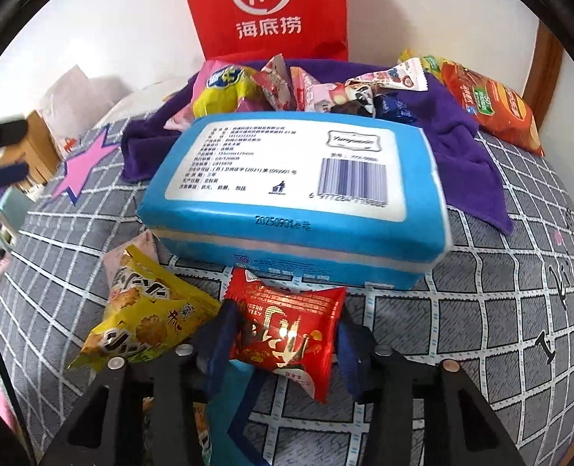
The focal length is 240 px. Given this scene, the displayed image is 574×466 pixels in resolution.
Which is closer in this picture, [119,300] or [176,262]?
[119,300]

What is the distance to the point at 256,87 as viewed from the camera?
0.177 meters

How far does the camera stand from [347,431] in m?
0.085

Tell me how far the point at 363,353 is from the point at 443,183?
0.145 meters

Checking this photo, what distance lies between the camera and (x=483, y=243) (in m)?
0.136

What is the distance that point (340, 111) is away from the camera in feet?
0.569

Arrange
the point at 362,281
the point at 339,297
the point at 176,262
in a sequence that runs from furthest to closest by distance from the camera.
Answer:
1. the point at 176,262
2. the point at 362,281
3. the point at 339,297

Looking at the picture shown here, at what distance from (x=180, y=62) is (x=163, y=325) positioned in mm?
537

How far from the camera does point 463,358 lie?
3.84 inches

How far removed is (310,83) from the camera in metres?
0.176

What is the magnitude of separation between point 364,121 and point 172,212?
0.378ft

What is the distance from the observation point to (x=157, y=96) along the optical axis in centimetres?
35.4

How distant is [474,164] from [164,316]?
22.8 centimetres

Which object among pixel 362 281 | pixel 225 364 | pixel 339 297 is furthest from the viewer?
pixel 362 281

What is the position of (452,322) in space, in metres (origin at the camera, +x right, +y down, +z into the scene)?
(0.101, 0.053, 0.110)

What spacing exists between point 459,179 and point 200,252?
0.619 feet

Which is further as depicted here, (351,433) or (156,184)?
(156,184)

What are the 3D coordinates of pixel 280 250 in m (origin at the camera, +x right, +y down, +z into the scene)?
(-0.003, 0.008, 0.111)

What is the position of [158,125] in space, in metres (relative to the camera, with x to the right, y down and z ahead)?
(-0.138, -0.118, 0.210)

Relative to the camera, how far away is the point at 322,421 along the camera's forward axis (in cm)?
9.0

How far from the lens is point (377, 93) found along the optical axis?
0.197 metres

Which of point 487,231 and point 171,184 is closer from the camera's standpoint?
point 171,184
